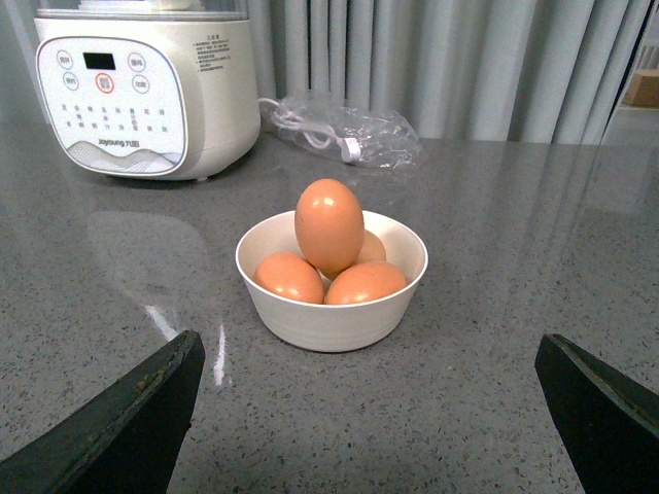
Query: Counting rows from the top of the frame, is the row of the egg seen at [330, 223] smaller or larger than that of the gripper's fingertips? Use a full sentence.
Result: The row number is smaller for the egg seen at [330, 223].
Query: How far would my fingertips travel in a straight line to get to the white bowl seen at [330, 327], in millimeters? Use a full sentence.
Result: The straight-line distance between the gripper tips and the white bowl seen at [330, 327] is 120 millimeters.
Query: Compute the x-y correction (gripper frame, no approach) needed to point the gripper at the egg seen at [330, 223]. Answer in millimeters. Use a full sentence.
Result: To line the gripper up with the egg seen at [330, 223] in its own frame, it should move 9 millimeters left and 34 millimeters down.
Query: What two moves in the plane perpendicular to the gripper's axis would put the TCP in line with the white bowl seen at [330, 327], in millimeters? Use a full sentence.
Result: To line the gripper up with the white bowl seen at [330, 327] in its own frame, it should move 8 millimeters left and 75 millimeters down.
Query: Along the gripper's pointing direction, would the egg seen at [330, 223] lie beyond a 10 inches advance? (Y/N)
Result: N
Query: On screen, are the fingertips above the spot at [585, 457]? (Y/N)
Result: Y.
